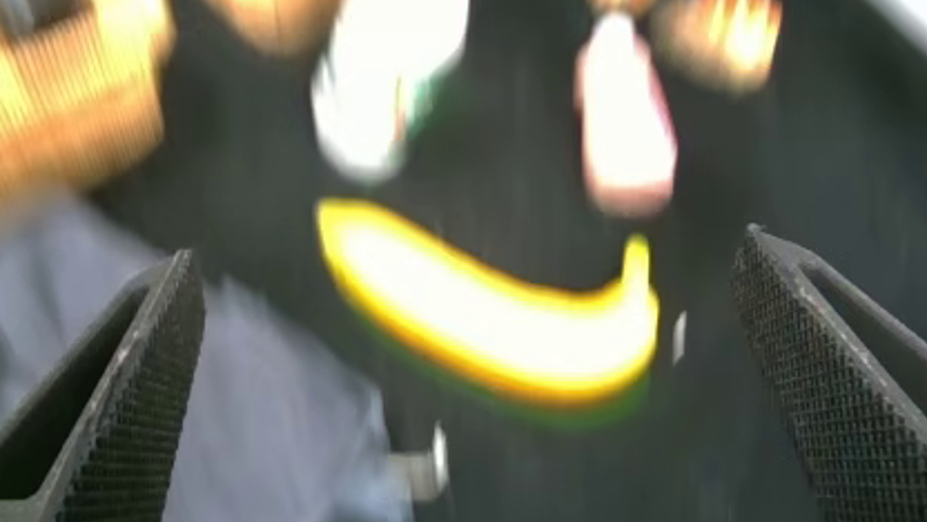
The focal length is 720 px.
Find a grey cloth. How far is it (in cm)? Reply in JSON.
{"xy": [281, 480], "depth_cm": 24.7}
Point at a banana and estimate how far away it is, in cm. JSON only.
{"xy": [553, 346], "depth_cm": 33.5}
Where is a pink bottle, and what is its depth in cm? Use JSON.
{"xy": [629, 137], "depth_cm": 41.4}
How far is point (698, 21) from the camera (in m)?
0.503
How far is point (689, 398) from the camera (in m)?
0.381
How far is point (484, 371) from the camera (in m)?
0.344
